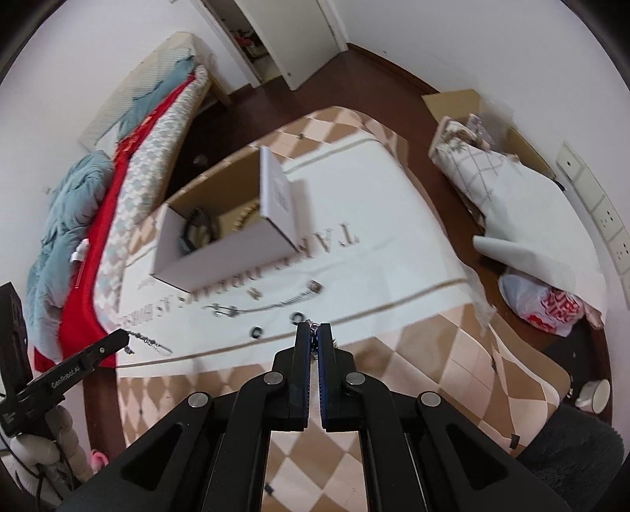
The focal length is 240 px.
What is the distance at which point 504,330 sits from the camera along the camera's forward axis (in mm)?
221

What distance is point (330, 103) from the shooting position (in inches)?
45.82

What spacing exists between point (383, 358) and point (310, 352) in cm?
12.2

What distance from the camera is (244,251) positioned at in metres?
0.251

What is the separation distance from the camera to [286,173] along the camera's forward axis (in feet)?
1.099

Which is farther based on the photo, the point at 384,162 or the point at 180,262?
the point at 384,162

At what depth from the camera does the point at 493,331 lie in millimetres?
218

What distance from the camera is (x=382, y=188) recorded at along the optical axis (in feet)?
0.865

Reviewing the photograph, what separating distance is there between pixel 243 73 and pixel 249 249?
2234 mm

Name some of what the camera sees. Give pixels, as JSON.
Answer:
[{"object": "cup", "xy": [595, 396]}, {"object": "red printed plastic bag", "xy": [551, 307]}]

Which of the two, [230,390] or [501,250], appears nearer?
[230,390]

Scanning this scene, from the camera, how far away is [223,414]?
2.55 inches

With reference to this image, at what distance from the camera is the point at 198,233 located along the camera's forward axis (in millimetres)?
357

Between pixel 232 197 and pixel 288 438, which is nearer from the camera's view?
pixel 288 438

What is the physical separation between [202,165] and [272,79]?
1.123m

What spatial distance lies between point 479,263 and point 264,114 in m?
1.533

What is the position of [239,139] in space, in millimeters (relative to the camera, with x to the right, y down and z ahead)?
(-471, -819, 1346)

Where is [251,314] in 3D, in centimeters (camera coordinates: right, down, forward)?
(-7.0, 5.3, 26.3)
